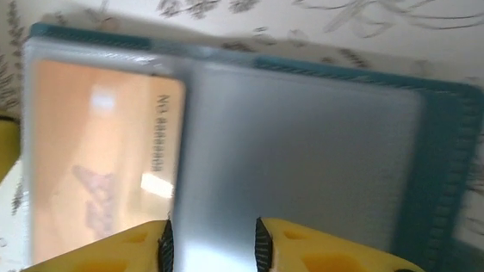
With respect to the fingers, the tan card at pixel <108, 132> is located on the left.
The approach-axis offset between the TCP and the tan card at pixel <108, 132> is 2.8 cm.
Viewed through the wrist-mounted camera, the tan card at pixel <108, 132> is displaced vertically from the gripper's boresight by 1.7 cm up.
